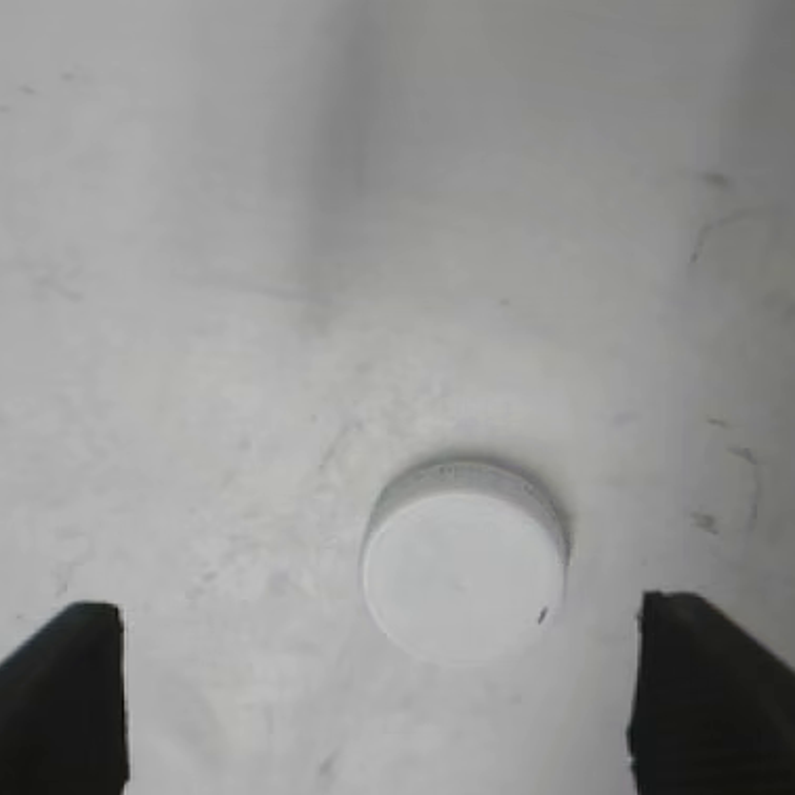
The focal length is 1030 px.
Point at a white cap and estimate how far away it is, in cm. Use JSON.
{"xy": [463, 562], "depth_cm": 19.4}
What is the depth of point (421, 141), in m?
0.171
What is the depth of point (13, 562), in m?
0.214
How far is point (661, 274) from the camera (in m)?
0.175
